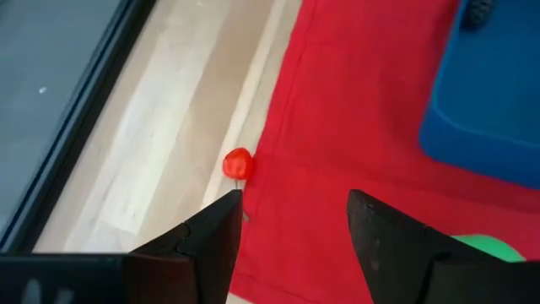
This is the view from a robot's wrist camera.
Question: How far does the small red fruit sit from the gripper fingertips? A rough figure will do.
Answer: Approximately 4 inches

